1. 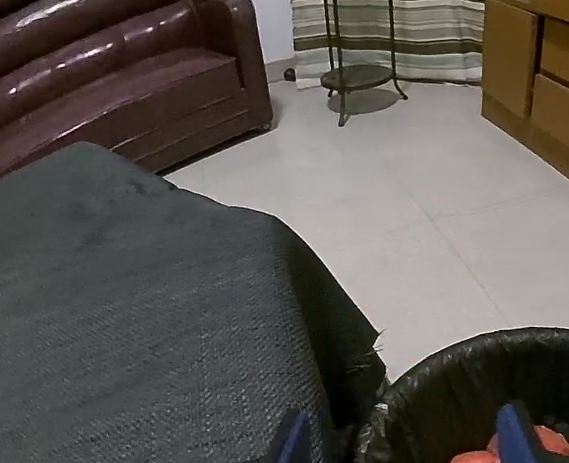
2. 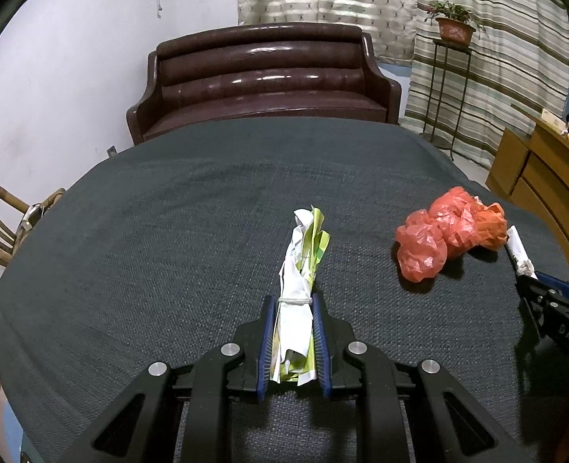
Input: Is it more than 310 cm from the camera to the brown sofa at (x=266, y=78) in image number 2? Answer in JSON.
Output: {"estimate": false}
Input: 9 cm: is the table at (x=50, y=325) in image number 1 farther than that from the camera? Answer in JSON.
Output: {"estimate": true}
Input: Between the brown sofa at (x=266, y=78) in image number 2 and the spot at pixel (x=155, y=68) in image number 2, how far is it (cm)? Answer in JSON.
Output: {"estimate_cm": 87}
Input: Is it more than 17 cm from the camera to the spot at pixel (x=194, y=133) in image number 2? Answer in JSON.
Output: {"estimate": true}
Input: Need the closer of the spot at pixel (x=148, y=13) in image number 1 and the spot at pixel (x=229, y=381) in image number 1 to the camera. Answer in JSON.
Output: {"estimate": "spot at pixel (x=229, y=381) in image number 1"}
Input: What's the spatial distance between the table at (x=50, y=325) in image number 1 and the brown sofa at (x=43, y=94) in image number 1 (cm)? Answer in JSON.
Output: {"estimate_cm": 172}
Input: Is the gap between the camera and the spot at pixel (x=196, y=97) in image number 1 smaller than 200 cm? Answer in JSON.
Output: {"estimate": true}
